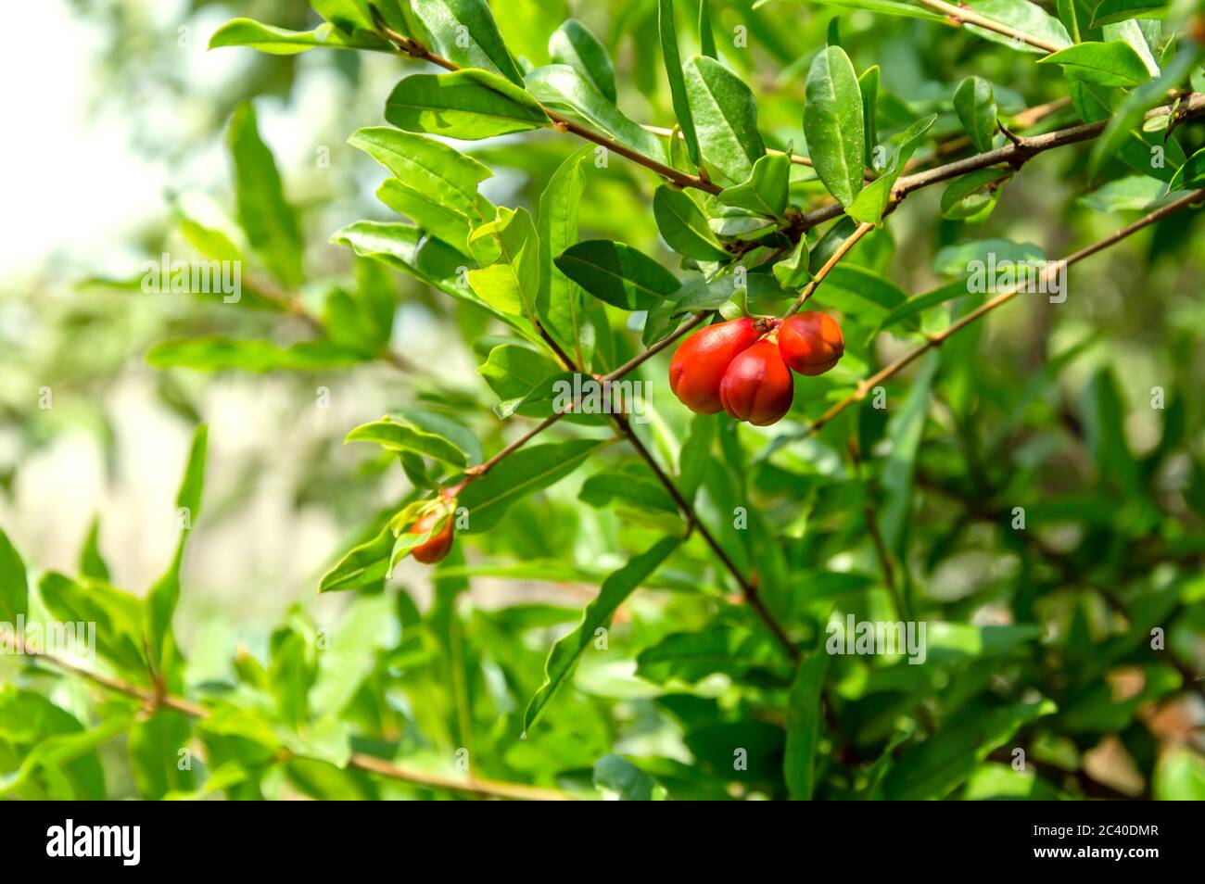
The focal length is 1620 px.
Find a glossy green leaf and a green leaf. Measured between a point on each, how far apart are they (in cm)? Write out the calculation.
Glossy green leaf: at (595, 622), depth ≈ 42.3 cm
Green leaf: at (553, 244), depth ≈ 39.4 cm
Difference across the image ≈ 9.6 cm
Depth difference = 42.3 − 39.4 = 2.9 cm
Straight-line distance = √(difference across the image² + depth difference²) = √(9.6² + 2.9²) = 10.0 cm
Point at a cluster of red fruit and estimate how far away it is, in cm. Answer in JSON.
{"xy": [754, 364], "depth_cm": 35.3}
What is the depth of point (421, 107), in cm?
37.9
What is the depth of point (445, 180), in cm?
38.6
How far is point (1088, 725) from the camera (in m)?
0.54
